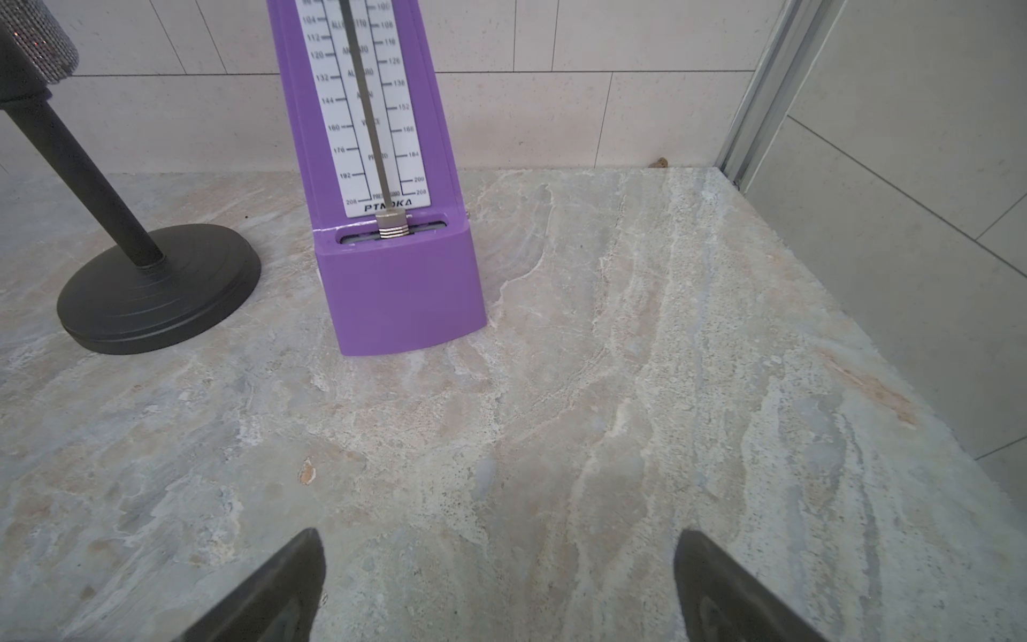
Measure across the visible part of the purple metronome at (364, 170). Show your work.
Actual span: about 7.5 cm
Edge pixels: (303, 182), (452, 153)
Apparent span = sqrt((452 - 303)^2 + (182 - 153)^2) = 152 px
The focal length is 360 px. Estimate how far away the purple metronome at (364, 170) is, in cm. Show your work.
Distance from the camera = focal length * actual span / apparent span = 360 * 7.5 / 152 = 17.8 cm
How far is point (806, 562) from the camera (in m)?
0.16
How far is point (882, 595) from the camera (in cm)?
15.0
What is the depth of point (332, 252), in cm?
18.7
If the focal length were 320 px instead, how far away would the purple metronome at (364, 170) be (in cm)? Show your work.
Distance from the camera = focal length * actual span / apparent span = 320 * 7.5 / 152 = 15.8 cm
